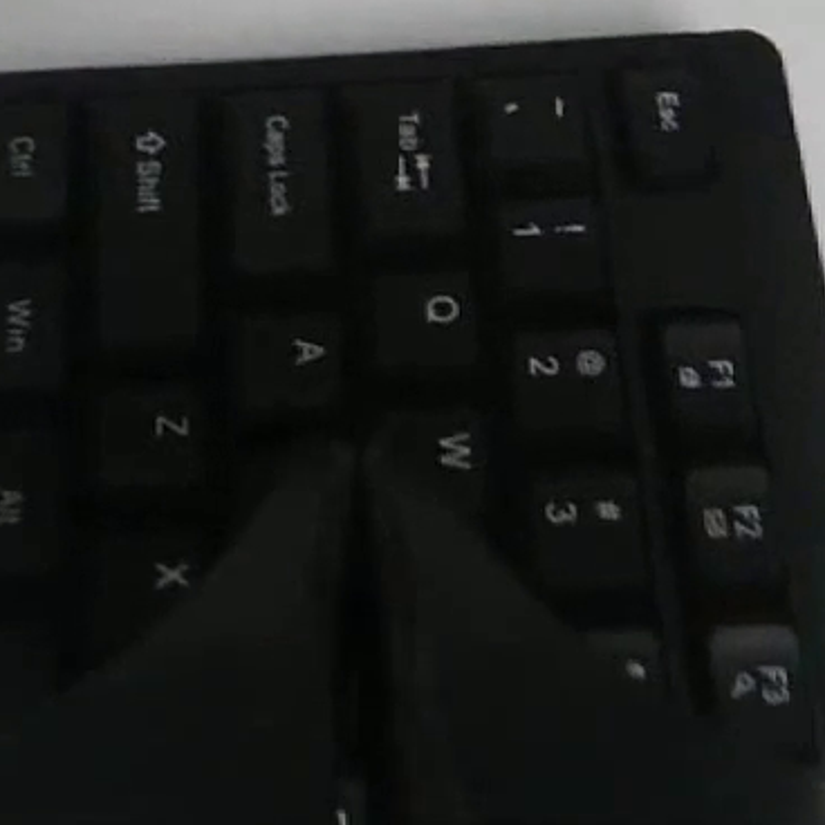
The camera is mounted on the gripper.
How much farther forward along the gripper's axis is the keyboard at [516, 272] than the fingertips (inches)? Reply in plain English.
The gripper's remaining advance to be level with the keyboard at [516, 272] is 1.7 in.

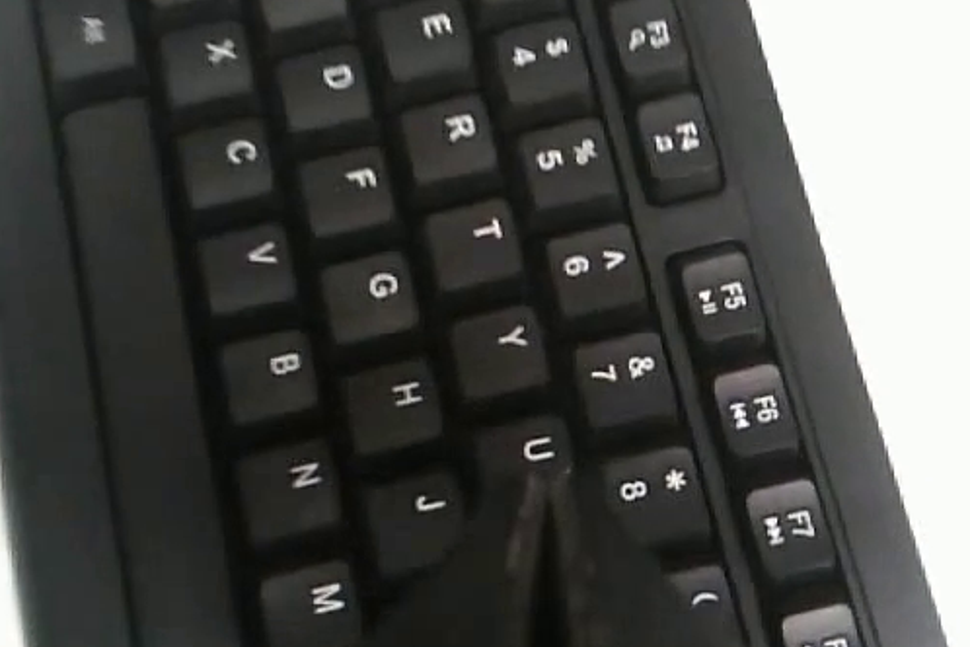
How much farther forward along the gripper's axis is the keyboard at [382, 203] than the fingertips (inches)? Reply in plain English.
The gripper's remaining advance to be level with the keyboard at [382, 203] is 2.3 in.

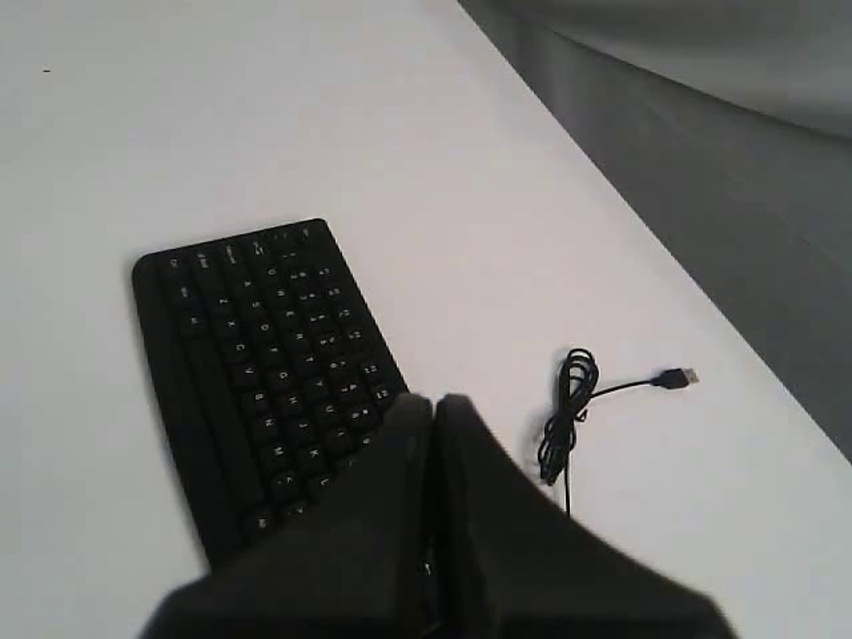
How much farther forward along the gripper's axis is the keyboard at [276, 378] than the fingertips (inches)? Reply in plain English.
The gripper's remaining advance to be level with the keyboard at [276, 378] is 10.7 in.

